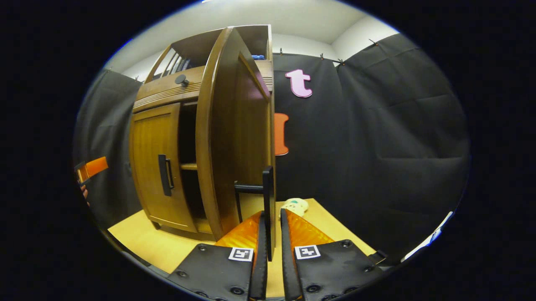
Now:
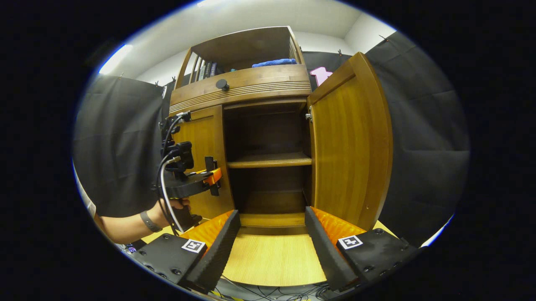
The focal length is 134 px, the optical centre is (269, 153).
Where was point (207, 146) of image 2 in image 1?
[162, 143]
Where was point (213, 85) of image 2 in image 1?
[173, 81]
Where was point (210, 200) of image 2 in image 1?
[163, 200]
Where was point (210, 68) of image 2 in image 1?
[183, 64]
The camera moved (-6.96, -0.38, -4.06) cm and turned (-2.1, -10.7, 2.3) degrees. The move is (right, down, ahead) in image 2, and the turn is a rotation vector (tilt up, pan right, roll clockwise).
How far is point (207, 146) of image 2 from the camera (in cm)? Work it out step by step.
In image 1: (162, 143)
Lens distortion: too large to triangulate
Depth ~ 42.9 cm
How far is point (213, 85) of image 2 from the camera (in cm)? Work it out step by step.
In image 1: (173, 81)
Lens distortion: too large to triangulate
Depth ~ 39.3 cm
